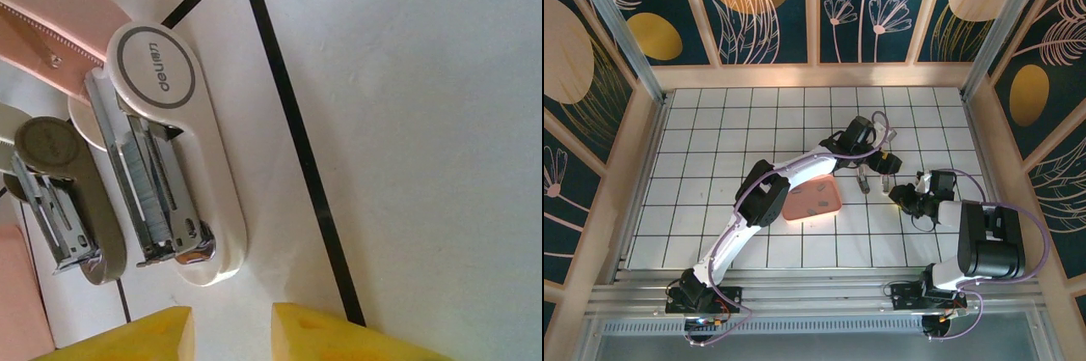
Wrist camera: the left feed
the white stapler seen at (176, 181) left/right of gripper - Left
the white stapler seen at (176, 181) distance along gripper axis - 2cm
